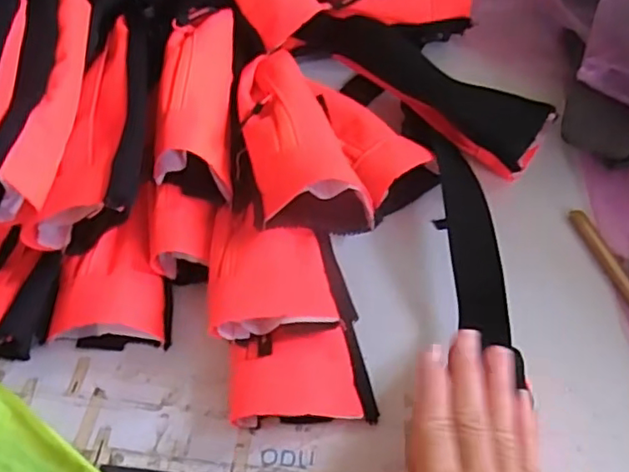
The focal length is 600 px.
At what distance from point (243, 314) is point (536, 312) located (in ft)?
0.808

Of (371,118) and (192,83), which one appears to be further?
(371,118)

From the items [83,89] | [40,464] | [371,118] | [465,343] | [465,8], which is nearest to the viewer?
[465,343]

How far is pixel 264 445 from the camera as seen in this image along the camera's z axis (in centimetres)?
43.4

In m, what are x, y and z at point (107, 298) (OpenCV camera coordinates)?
(-0.159, 0.048, 0.461)

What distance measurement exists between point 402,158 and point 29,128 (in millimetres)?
295

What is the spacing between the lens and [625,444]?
1.410 feet

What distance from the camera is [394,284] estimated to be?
51.3 centimetres

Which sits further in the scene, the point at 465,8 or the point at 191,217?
the point at 465,8

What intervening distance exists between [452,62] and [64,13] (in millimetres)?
414

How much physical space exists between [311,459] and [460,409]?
153mm

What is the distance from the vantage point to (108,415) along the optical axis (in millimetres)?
450

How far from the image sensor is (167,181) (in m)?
0.491

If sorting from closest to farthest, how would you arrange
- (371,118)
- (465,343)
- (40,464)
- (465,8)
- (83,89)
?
(465,343)
(40,464)
(83,89)
(371,118)
(465,8)

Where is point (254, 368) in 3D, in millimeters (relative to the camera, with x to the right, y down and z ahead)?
(-43, 94, 430)

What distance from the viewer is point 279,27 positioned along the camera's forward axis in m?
0.575

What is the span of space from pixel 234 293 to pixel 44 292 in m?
0.163

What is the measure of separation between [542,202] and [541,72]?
0.190m

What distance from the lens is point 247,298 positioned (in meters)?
0.425

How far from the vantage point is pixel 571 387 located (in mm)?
461

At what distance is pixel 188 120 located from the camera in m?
0.469

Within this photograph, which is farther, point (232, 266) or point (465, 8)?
point (465, 8)

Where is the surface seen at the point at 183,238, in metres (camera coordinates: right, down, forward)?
(-0.105, 0.002, 0.479)
